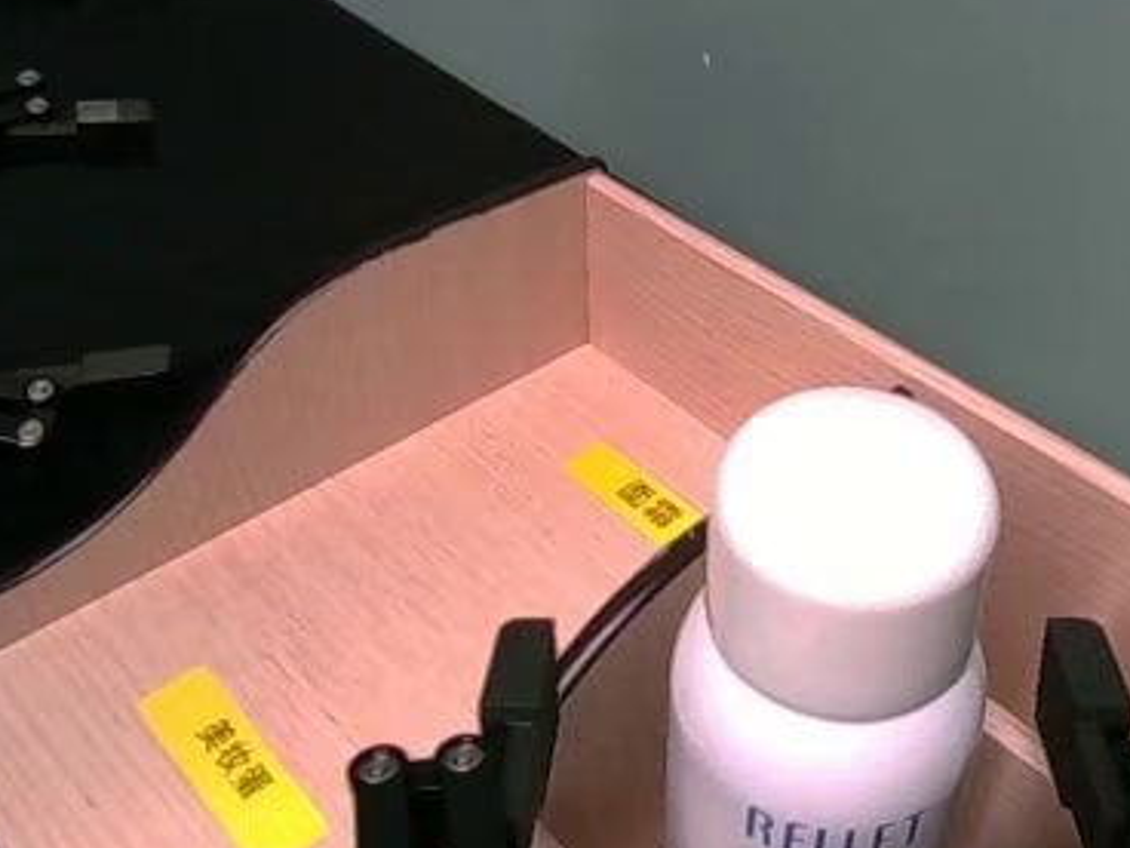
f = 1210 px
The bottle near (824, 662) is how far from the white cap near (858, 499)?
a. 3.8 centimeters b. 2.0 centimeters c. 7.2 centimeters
b.
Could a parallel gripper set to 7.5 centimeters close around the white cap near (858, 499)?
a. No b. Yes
b.
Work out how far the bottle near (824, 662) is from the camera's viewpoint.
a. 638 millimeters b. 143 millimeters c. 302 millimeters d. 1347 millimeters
b.
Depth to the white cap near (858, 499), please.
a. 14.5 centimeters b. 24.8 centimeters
a.
